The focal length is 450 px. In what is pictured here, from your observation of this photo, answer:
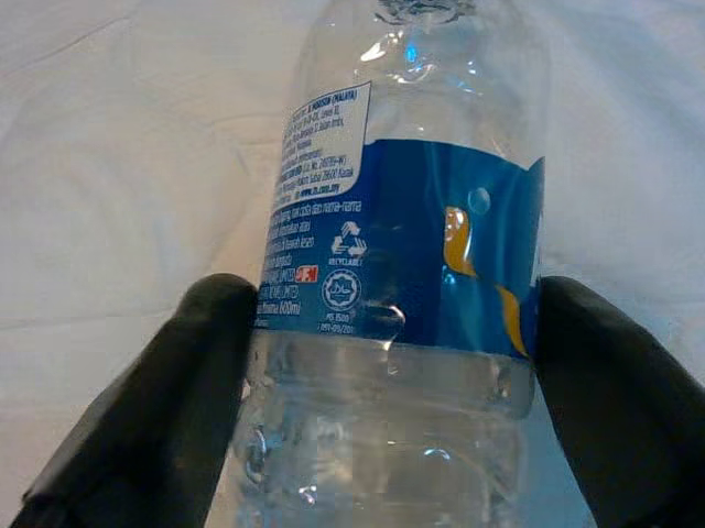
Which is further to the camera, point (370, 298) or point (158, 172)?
point (158, 172)

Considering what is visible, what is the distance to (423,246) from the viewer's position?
7.5 cm

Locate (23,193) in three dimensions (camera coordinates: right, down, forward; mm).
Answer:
(-120, -26, 161)

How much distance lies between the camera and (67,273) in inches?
5.78

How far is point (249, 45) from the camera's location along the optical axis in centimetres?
16.8

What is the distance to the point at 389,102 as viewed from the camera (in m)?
0.084

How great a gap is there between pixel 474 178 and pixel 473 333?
2.7 cm

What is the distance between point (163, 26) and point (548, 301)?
7.05 inches

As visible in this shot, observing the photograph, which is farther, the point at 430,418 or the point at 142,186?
the point at 142,186

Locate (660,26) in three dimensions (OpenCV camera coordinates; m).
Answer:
(0.096, -0.075, 0.141)

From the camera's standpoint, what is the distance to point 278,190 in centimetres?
9.5

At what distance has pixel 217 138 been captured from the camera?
0.512 ft

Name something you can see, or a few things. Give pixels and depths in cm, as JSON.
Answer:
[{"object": "bottle", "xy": [402, 265], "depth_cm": 7.4}]

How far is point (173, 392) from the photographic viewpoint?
0.062 m

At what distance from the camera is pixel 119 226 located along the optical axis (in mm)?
150

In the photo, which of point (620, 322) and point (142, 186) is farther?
point (142, 186)

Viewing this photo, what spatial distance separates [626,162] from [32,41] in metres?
0.231

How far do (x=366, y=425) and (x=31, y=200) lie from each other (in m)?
0.153
